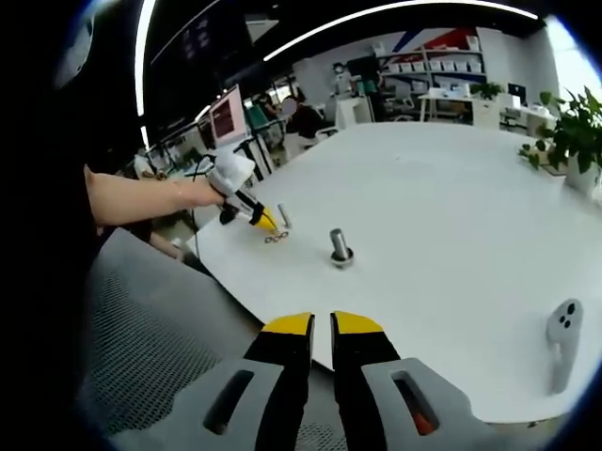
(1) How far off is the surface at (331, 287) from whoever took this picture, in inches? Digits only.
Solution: 11.6
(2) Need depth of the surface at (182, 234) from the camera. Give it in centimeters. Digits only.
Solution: 241.3
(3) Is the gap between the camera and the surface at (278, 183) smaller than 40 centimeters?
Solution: No.
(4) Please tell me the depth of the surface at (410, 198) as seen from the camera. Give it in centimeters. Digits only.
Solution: 40.8
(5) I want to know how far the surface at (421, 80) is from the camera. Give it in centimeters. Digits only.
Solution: 338.4
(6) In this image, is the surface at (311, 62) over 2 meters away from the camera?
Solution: Yes.
